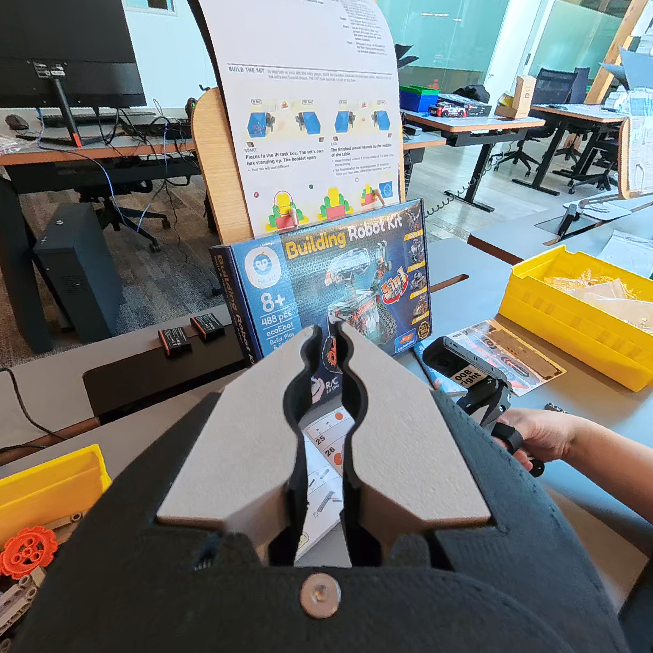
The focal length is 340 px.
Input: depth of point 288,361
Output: about 0.11 m
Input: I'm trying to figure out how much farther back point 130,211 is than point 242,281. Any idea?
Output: about 1.98 m
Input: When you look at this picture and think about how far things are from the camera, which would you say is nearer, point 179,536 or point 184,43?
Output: point 179,536
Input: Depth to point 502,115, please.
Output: about 2.89 m
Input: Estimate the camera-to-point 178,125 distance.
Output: about 1.48 m
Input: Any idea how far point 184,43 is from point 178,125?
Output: about 3.13 m
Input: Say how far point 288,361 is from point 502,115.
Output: about 3.54 m
